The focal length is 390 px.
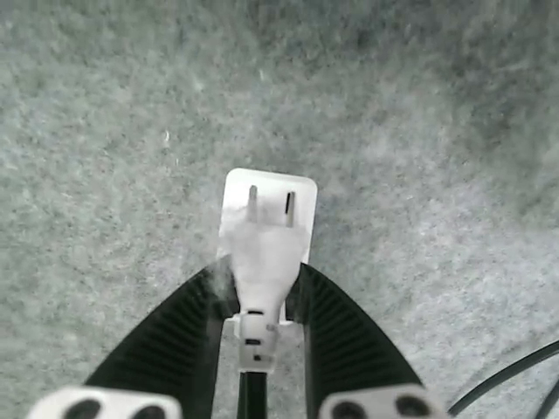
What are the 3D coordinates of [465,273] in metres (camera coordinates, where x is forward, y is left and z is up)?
(0.167, -0.075, -0.027)

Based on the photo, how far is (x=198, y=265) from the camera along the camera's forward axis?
0.514 ft

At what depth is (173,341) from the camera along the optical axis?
0.302 feet

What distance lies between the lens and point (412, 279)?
16.7 cm

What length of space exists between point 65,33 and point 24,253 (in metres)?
0.083

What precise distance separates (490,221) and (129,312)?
0.495 feet

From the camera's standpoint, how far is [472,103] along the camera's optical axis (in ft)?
0.442

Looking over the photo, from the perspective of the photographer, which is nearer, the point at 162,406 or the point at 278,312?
the point at 162,406

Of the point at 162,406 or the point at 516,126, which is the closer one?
the point at 162,406

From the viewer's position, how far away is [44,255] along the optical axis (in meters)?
0.150

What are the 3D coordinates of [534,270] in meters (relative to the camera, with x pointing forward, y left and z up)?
(0.169, -0.106, -0.026)

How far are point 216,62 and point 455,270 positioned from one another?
0.125 meters

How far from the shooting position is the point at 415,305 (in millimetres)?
174

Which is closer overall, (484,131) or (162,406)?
(162,406)

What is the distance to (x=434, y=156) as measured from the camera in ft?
0.469

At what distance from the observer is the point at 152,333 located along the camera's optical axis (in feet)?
0.302

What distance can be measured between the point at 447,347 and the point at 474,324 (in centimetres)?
1.7

